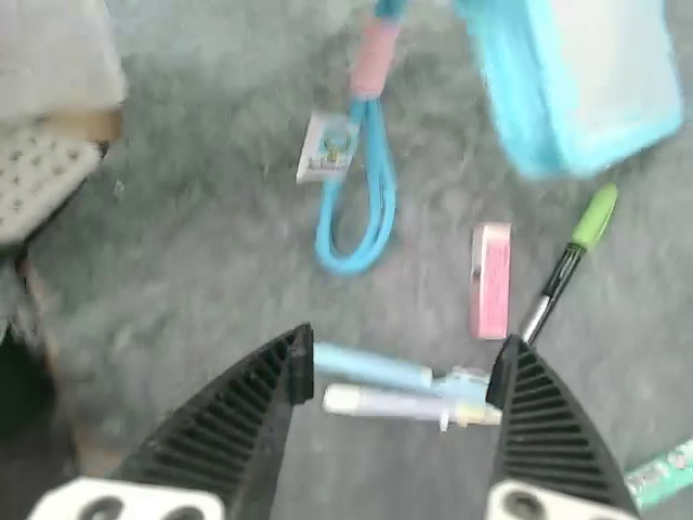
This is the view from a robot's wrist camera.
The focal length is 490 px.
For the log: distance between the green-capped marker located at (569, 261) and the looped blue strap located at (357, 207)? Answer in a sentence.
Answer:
The green-capped marker and the looped blue strap sit about 13 centimetres from each other.
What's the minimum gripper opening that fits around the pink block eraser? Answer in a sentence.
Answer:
The breadth of the pink block eraser is about 2 centimetres.
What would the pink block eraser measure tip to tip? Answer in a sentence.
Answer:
At full length, the pink block eraser measures close to 6 centimetres.
